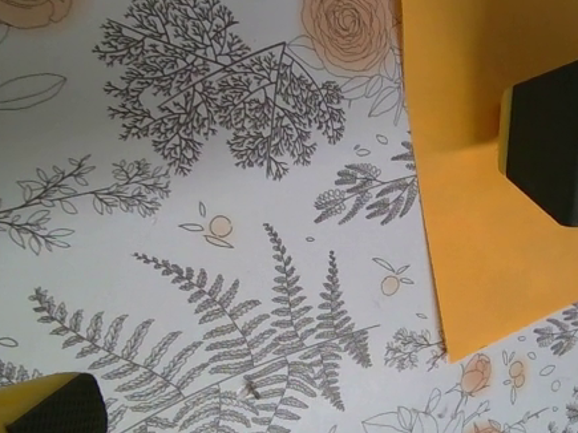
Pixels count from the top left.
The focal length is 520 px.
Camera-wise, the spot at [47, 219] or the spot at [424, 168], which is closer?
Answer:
the spot at [47, 219]
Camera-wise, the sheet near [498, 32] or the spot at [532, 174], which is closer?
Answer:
the spot at [532, 174]
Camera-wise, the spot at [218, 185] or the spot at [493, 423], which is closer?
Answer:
the spot at [218, 185]
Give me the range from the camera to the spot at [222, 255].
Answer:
17.7 cm
